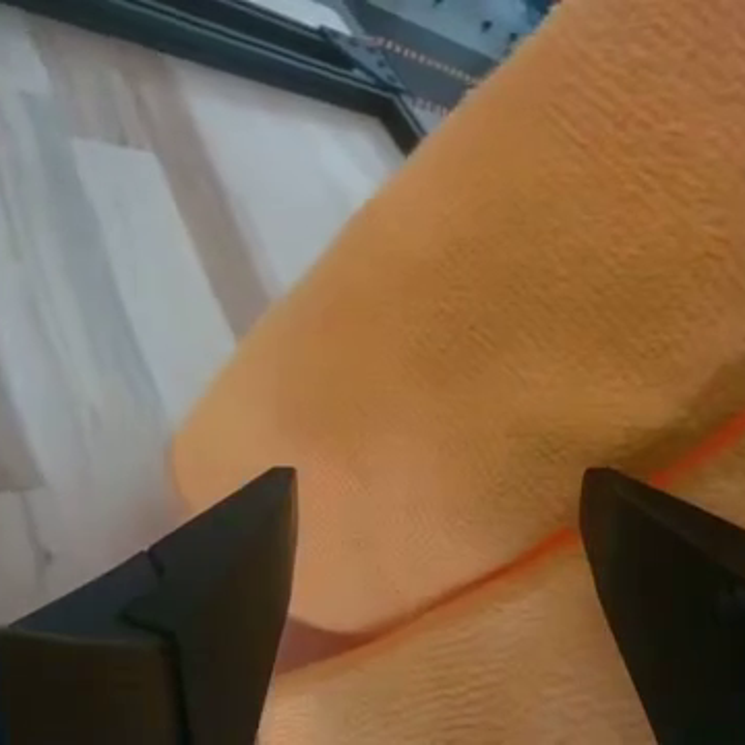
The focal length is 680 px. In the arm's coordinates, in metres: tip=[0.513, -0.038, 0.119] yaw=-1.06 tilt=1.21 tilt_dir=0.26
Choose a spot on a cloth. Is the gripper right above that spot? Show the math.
Cloth: pixel (679, 278)
Going straight down, the gripper lands at: (152, 720)
Error right in the image ≈ 0.015 m
Error up in the image ≈ 0.020 m
Image right, in the arm's axes = (cos(yaw), sin(yaw)) = (cos(-1.06), sin(-1.06)) = (0.489, -0.872)
Image up, in the arm's axes = (-sin(yaw), cos(yaw)) = (0.872, 0.489)
Move = error right × image right + error up × image up = 0.015 × (0.489, -0.872) + 0.020 × (0.872, 0.489) = (0.025, -0.003) m
Goal = tip + move = (0.513, -0.038) + (0.025, -0.003) = (0.538, -0.041) m
Length of the move = √(0.025² + (-0.003)²) = 0.025 m
Lined up (within 0.02 m)? 0.025 ≥ 0.02, so no
